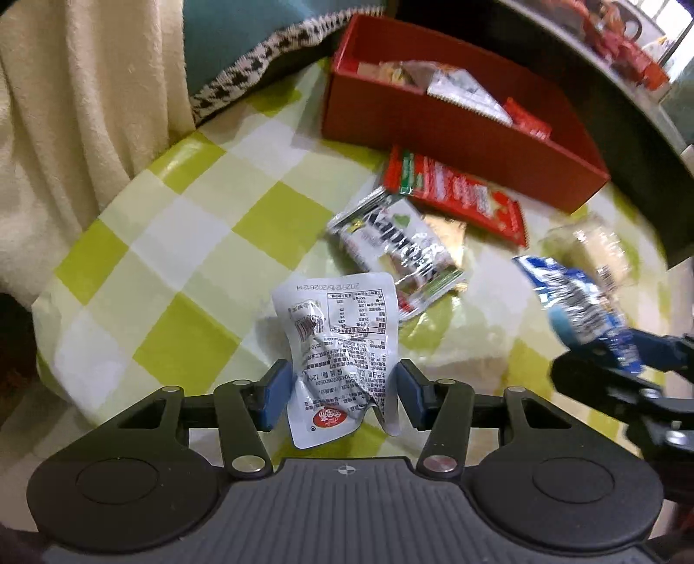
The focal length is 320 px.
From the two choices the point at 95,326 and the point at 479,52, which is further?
the point at 479,52

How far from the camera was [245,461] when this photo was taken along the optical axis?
2.29 inches

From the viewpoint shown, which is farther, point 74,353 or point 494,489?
point 74,353

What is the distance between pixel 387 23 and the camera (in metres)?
0.287

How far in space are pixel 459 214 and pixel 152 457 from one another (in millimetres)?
245

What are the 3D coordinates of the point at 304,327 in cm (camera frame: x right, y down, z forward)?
(-2.0, 1.7, 15.4)

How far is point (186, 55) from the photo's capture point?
17.0cm

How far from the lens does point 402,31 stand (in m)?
0.294

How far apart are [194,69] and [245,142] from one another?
8.2 centimetres

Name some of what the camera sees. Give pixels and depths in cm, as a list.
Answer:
- silver snack packet (343, 347): 14.9 cm

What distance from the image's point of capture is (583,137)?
266mm

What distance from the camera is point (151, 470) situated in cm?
5.2

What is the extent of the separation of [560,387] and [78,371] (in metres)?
0.285

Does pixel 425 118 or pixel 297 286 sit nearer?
pixel 297 286

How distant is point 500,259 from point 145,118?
31.2 centimetres

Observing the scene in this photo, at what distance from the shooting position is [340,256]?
0.750 ft

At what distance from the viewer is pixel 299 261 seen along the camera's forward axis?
222 mm

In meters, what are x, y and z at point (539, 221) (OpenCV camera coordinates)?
(0.196, -0.071, 0.280)
